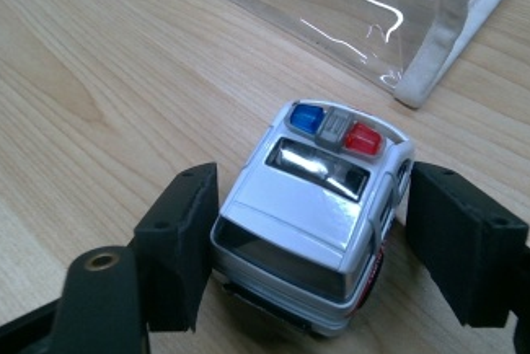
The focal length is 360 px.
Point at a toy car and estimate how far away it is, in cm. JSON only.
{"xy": [307, 212], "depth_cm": 7.4}
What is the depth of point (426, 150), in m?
0.125
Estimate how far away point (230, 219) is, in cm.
7.5
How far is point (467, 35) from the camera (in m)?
0.154
